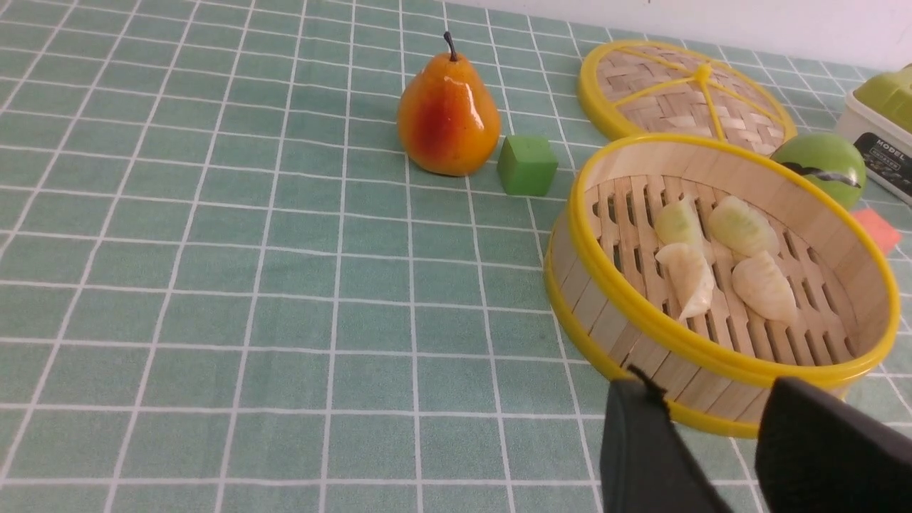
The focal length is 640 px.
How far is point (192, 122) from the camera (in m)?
0.50
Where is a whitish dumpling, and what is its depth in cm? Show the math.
Location: (682, 258)
Edges: (675, 242), (701, 314)
Size in the image = √((701 - 675)² + (314 - 242)²) = 77 px
Physical size ≈ 5.0 cm
Depth = focal length · physical size / size in the image = 640 · 5.0 / 77 = 41.6 cm
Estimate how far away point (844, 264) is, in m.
0.46
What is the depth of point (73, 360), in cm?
34.3
